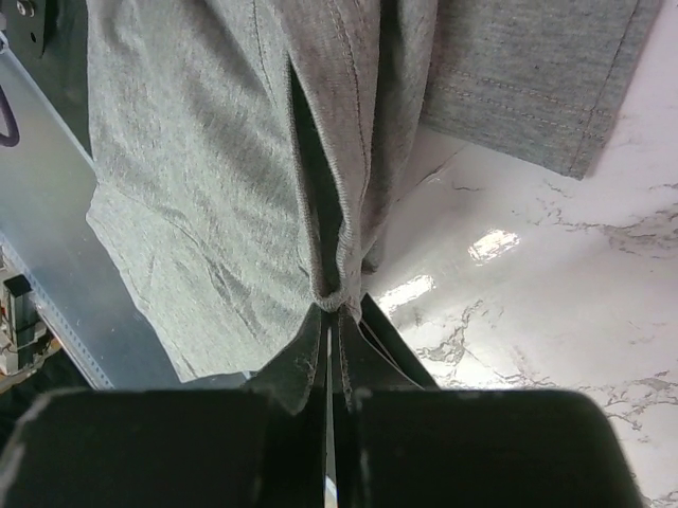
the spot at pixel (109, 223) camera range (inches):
13
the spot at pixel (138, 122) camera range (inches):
10
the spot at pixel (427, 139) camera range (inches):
6
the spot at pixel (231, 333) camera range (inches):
12
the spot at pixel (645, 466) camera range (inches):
7
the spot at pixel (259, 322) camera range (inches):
10
